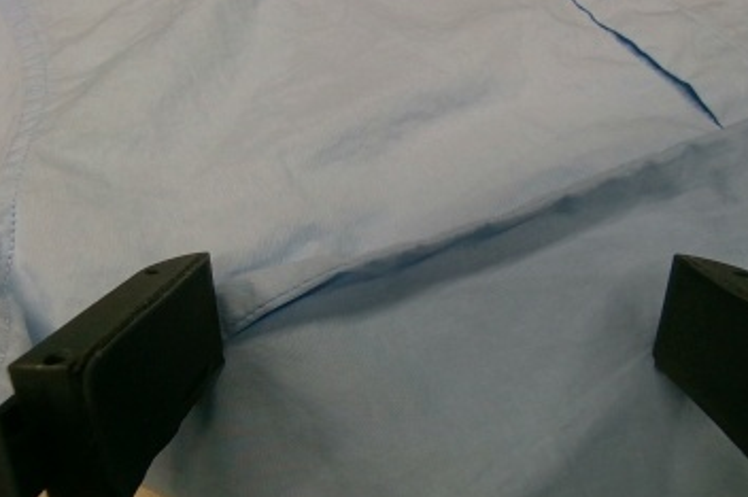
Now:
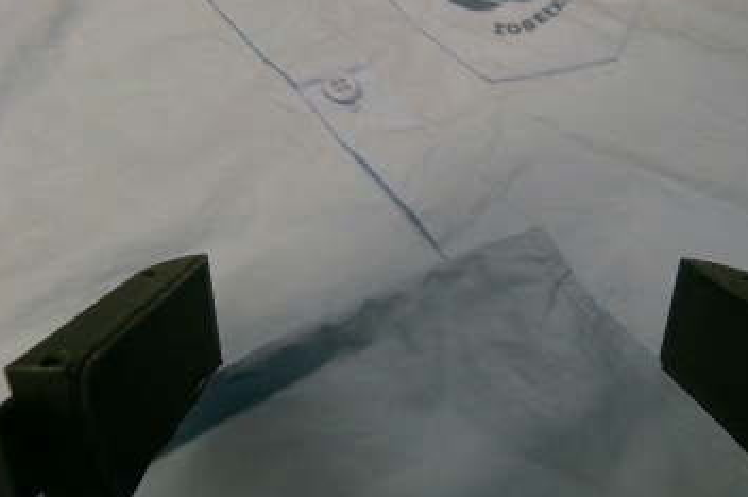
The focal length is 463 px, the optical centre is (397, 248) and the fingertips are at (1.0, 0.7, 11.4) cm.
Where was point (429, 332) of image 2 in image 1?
[746, 183]
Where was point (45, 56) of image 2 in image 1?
out of view
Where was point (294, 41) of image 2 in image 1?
out of view
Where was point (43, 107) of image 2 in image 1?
out of view
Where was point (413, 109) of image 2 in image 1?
out of view
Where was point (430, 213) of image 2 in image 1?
[706, 87]
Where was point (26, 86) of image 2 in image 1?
out of view
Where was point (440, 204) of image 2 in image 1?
[715, 80]
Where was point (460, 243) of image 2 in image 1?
[740, 115]
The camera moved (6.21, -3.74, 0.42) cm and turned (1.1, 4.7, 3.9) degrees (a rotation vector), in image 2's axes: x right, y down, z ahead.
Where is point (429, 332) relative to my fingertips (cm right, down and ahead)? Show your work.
In image 1: (746, 183)
Lens distortion: small
Corrected for the turn = (746, 183) rotated by (-1.1, -4.7, -3.9) degrees = (684, 174)
Shift in x = 684 - 429 = 255 px
Pixels from centre = 684 - 397 = 287 px
Depth = (focal length * move right - pixels from centre * move ahead) / shift = (463 * 6.21 - 287 * 0.42) / 255 = (2875.23 - 120.54) / 255 = 2754.69 / 255 = 10.8 cm
Right of the camera = (x - centre x) * depth / focal length = (429 - 397) * 10.8 / 463 = 0.7 cm
Down from the camera = (y - centre y) * depth / focal length = (332 - 248) * 10.8 / 463 = 2.0 cm
From the fingertips = (right, down, depth) - fingertips = (0.7, 2.0, 10.8) - (1.0, 0.7, 11.4) = (-0.3, 1.3, -0.6) cm
Between the fingers? yes
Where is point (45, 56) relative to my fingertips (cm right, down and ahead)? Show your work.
In image 1: out of view, so can't triangulate
Depth by eye ~ 15.4 cm
Right of the camera ~ -11.9 cm
Down from the camera ~ -6.5 cm
From the fingertips = (right, down, depth) - fingertips = (-11.9, -6.5, 15.4) - (1.0, 0.7, 11.4) = (-12.9, -7.2, 4.0) cm
Between the fingers? no
